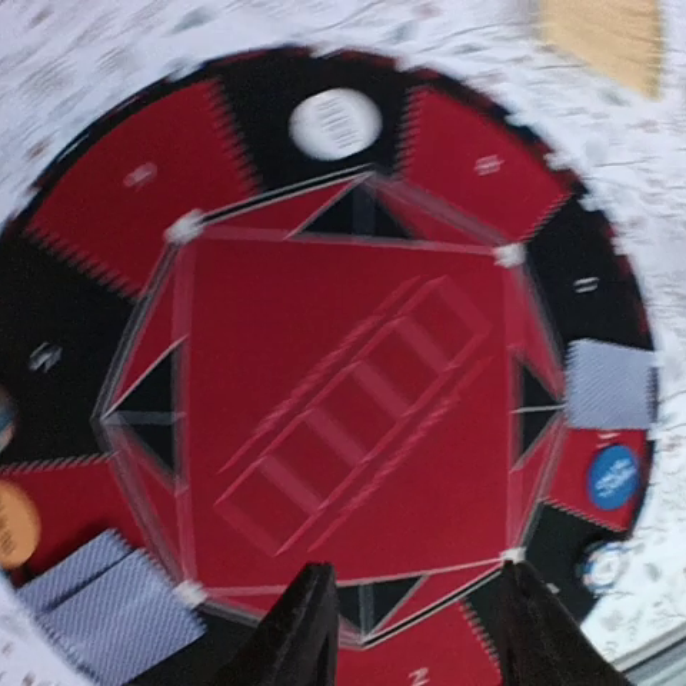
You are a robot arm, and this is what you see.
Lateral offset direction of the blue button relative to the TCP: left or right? right
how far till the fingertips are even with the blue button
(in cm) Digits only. 20.7
